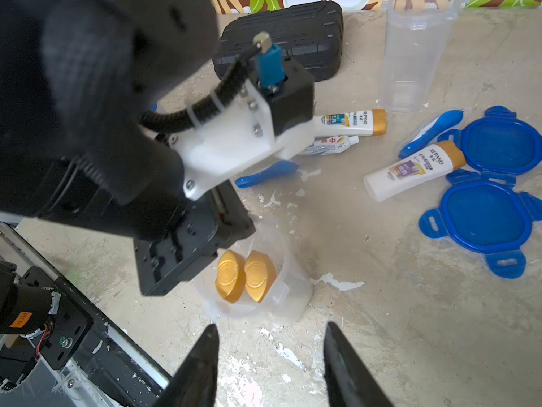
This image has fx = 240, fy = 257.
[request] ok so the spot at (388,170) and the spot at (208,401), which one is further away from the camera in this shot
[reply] spot at (388,170)
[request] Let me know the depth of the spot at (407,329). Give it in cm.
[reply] 26.8
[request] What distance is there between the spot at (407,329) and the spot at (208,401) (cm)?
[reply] 25.9
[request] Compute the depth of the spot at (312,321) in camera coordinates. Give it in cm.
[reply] 29.6
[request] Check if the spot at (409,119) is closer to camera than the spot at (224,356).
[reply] no
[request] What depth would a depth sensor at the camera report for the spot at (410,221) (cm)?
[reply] 31.2
